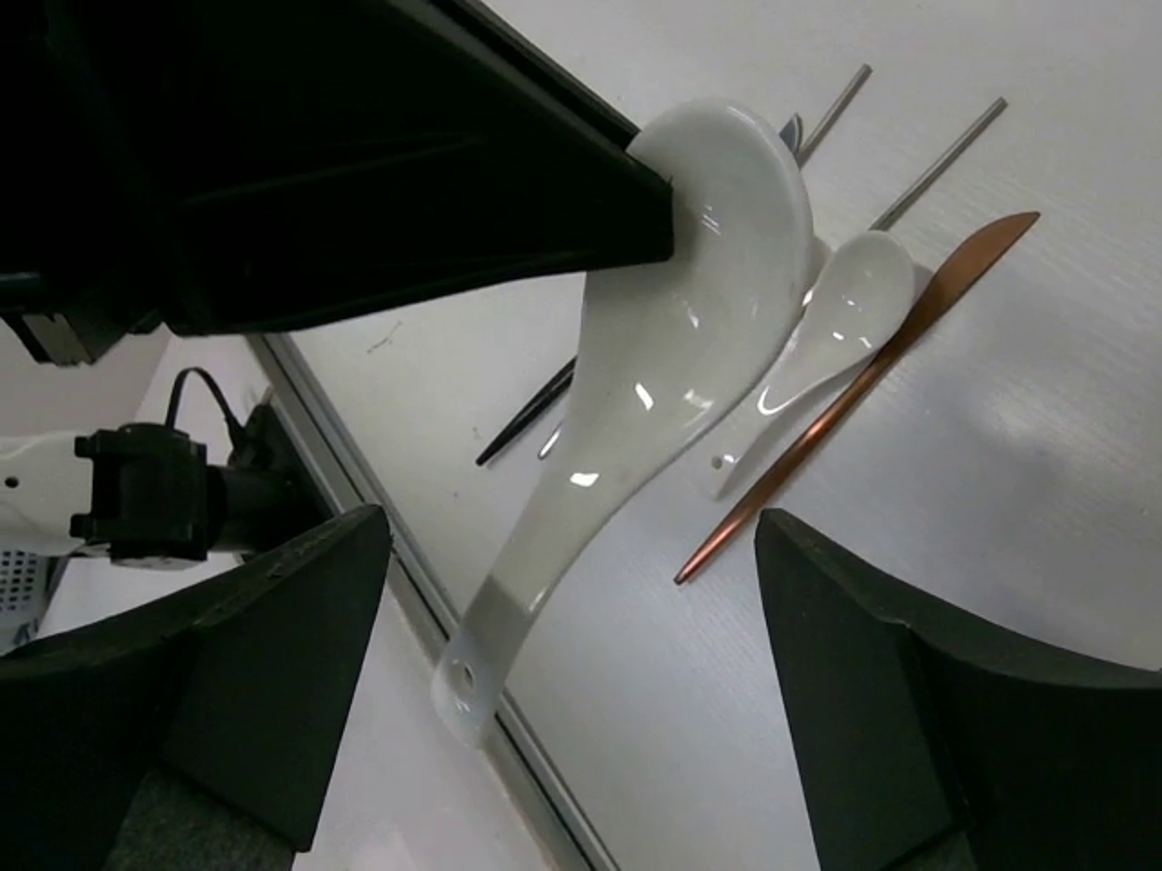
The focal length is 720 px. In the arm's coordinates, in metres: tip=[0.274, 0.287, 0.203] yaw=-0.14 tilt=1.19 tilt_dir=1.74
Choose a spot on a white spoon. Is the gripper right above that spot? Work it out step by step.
White spoon: pixel (683, 331)
Going straight down, the gripper lands at: (568, 521)
Error right in the picture ≈ 0.035 m
Error up in the picture ≈ 0.031 m
Picture right, in the arm's axes = (cos(yaw), sin(yaw)) = (cos(-0.14), sin(-0.14)) = (0.990, -0.140)
Picture up, in the arm's axes = (-sin(yaw), cos(yaw)) = (0.140, 0.990)
Move = error right · picture right + error up · picture up = 0.035 · (0.990, -0.140) + 0.031 · (0.140, 0.990) = (0.039, 0.026) m
New position = tip + move = (0.274, 0.287) + (0.039, 0.026) = (0.313, 0.313) m
Length of the move = √(0.039² + 0.026²) = 0.047 m
Lined up (within 0.02 m)? 0.047 ≥ 0.02, so no
